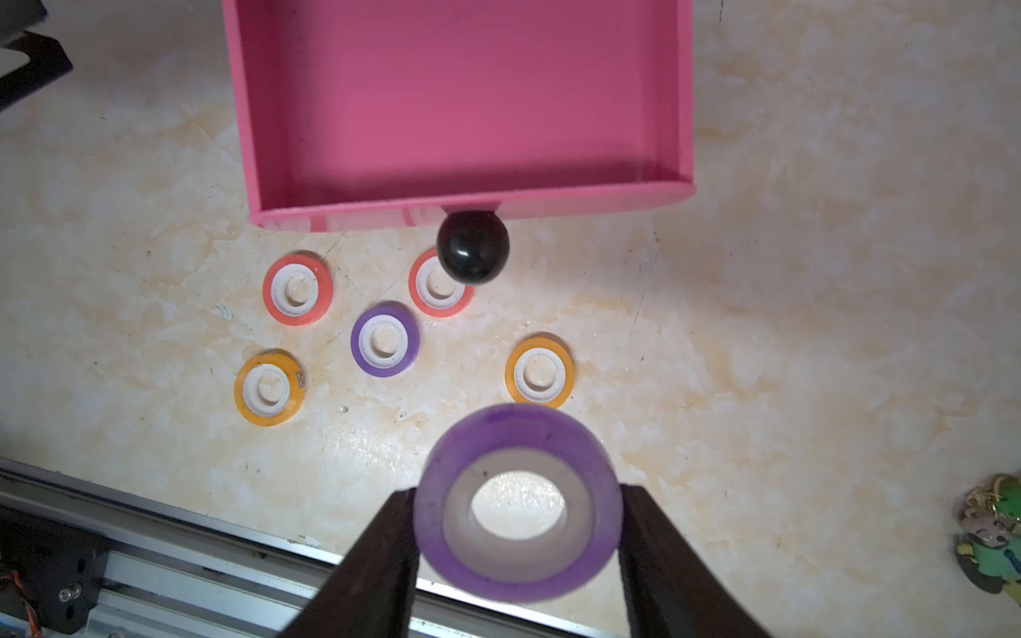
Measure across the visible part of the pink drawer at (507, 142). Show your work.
True span ~ 18.0 cm
Edge pixels: (241, 142), (693, 142)
Apparent span = 693 - 241 = 452 px
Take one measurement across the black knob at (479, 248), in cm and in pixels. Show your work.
True span ~ 3.0 cm
Edge pixels: (436, 248), (509, 248)
Apparent span = 509 - 436 = 73 px
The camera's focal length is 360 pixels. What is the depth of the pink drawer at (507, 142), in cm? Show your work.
Distance = focal length * true span / apparent span = 360 * 18.0 / 452 = 14.3 cm
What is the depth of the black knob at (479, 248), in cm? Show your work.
Distance = focal length * true span / apparent span = 360 * 3.0 / 73 = 14.8 cm
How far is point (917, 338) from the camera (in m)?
0.276
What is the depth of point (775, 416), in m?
0.278
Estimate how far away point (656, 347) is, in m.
0.285
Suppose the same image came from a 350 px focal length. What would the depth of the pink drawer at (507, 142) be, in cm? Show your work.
Distance = focal length * true span / apparent span = 350 * 18.0 / 452 = 13.9 cm
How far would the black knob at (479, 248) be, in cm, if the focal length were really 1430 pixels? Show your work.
Distance = focal length * true span / apparent span = 1430 * 3.0 / 73 = 58.8 cm
